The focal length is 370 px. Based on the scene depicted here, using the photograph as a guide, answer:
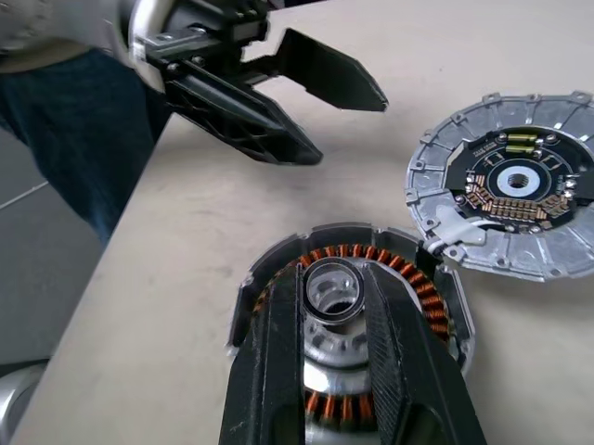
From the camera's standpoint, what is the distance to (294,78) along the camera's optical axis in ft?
0.697

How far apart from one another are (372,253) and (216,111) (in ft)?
0.283

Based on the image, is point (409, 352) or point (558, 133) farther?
point (558, 133)

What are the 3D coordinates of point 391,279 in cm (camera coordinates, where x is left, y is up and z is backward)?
(-2.4, -1.4, -9.0)

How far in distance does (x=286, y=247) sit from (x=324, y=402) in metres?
0.067

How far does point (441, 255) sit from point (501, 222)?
27 millimetres

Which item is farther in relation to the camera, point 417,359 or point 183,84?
point 183,84

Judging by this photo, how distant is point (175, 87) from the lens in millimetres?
153

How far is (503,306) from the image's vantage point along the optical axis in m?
0.150

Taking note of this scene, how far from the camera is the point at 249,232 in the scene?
0.705 feet

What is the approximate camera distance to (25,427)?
0.522 ft

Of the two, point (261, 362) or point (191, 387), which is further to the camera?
point (191, 387)

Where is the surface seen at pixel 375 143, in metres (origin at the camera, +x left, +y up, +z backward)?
(-0.055, 0.052, -0.244)

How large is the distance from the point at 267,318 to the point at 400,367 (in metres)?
0.028

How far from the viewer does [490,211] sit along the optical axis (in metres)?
0.146

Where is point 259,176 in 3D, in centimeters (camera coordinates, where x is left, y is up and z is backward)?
(2.3, 3.1, -24.9)

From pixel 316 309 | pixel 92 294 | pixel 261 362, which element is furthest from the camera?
pixel 92 294

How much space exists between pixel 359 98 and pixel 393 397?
0.161 meters

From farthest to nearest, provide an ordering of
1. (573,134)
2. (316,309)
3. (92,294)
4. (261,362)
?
1. (92,294)
2. (573,134)
3. (316,309)
4. (261,362)

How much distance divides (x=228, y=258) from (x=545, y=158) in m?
0.157

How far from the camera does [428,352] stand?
6.8cm

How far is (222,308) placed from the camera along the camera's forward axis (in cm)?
18.1

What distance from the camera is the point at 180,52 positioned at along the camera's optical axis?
0.506 feet
